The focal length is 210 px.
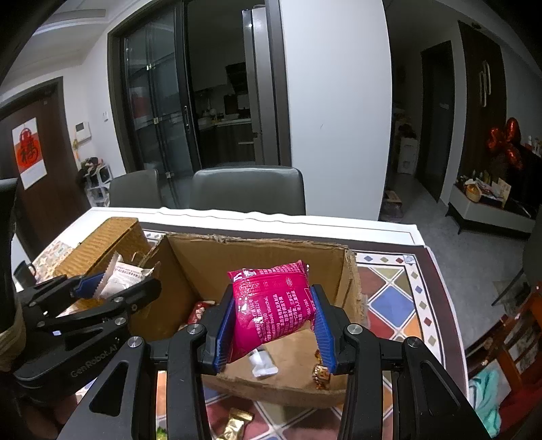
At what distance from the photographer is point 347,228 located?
0.49m

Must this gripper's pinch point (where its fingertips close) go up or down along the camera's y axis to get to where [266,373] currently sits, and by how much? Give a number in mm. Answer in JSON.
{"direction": "down", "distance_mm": 142}

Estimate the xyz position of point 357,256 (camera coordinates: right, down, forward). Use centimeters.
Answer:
(17.4, 4.8, 41.1)

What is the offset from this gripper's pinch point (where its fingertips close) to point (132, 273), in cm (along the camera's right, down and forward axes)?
(-11.6, -0.4, 1.1)

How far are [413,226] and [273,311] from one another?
0.54 m

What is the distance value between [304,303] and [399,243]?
1.429 ft

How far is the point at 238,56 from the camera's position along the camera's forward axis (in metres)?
2.39

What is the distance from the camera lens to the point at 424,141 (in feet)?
7.41

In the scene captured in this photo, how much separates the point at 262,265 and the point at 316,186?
1.13m

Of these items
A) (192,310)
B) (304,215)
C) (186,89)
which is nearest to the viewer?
(192,310)

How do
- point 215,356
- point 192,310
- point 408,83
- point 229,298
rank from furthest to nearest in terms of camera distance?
point 408,83, point 192,310, point 229,298, point 215,356

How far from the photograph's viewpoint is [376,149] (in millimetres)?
1043

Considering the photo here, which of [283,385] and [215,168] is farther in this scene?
[215,168]

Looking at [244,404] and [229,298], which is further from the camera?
[244,404]

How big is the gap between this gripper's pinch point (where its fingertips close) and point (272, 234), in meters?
0.37

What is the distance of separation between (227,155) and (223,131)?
44.0cm

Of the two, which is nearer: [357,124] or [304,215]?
[304,215]

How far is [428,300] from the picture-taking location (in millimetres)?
291

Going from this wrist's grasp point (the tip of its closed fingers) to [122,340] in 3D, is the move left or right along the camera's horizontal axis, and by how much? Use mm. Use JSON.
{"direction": "left", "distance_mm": 78}

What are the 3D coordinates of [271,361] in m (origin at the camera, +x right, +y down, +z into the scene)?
(-0.003, 0.169, 0.238)

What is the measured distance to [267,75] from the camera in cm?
103.5

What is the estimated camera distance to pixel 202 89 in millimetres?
2848

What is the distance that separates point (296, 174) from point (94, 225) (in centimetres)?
84.2

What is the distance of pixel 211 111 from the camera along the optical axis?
3221 mm

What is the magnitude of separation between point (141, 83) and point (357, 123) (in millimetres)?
1713

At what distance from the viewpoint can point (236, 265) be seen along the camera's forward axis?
0.831ft

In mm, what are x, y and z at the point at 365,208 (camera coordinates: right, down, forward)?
(599, -164, 1285)
